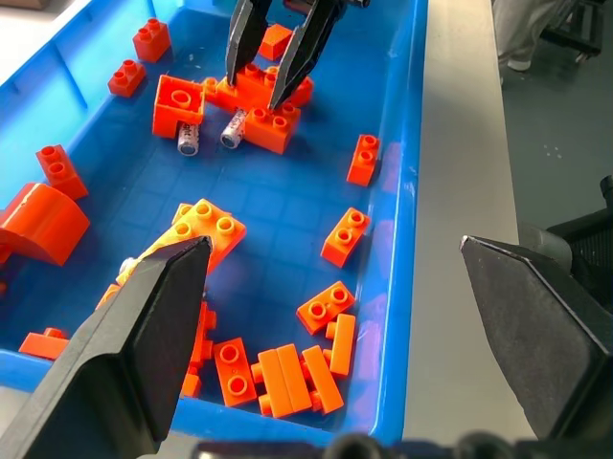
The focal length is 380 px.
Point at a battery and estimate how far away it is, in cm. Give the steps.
Location: (233, 134)
Edges: (225, 146), (246, 114)
Apparent size = sqrt((246 - 225)**2 + (146 - 114)**2) = 38 px
Real size ~ 2.7 cm
Distance = focal length * real size / apparent size = 380 * 2.7 / 38 = 27.0 cm
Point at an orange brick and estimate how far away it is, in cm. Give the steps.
Location: (339, 244)
Edges: (329, 260), (360, 213)
Apparent size = sqrt((360 - 329)**2 + (260 - 213)**2) = 56 px
Real size ~ 3.4 cm
Distance = focal length * real size / apparent size = 380 * 3.4 / 56 = 23.1 cm
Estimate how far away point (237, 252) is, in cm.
22.5
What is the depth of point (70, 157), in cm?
23.9
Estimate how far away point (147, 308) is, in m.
0.07
